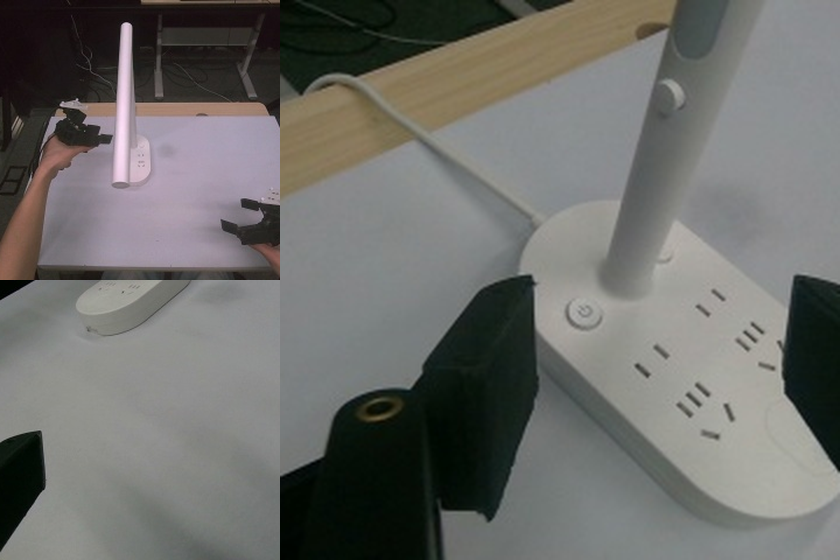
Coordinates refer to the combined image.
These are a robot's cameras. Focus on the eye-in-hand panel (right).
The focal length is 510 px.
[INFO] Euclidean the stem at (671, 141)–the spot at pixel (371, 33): 157.5 cm
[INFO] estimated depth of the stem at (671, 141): 15.4 cm
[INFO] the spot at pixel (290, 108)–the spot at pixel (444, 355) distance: 34.4 cm
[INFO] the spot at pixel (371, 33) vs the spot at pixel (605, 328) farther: The spot at pixel (371, 33)
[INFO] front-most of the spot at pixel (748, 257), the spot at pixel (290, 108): The spot at pixel (748, 257)
